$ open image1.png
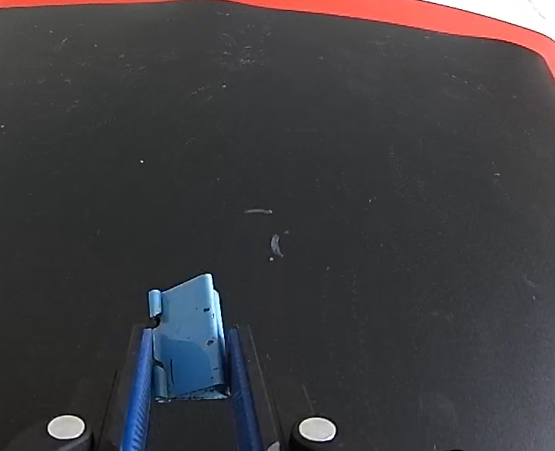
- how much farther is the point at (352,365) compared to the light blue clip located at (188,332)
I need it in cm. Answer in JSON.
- {"answer_cm": 9.8}
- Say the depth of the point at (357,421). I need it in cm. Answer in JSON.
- {"answer_cm": 19.9}
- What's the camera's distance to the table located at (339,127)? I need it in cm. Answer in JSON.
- {"answer_cm": 32.1}
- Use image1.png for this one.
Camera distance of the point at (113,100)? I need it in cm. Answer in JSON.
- {"answer_cm": 33.2}
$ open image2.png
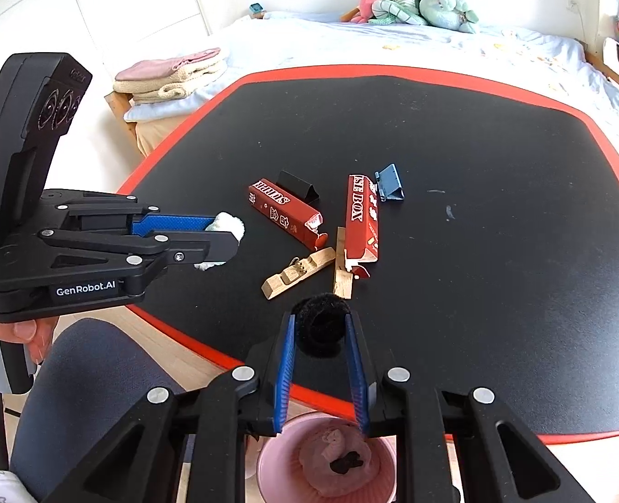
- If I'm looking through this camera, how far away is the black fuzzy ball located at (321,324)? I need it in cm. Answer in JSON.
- {"answer_cm": 12.2}
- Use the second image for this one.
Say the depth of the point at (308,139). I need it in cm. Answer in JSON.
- {"answer_cm": 30.3}
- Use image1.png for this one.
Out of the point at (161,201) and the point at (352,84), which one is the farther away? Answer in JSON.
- {"answer": "point at (352,84)"}
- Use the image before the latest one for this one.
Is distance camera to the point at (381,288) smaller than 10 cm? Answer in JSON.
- {"answer": false}
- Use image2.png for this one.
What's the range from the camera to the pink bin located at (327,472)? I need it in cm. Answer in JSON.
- {"answer_cm": 43.8}
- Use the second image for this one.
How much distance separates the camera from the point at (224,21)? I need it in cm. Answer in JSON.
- {"answer_cm": 138.5}
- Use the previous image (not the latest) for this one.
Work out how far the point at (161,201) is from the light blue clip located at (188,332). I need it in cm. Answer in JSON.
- {"answer_cm": 16.6}
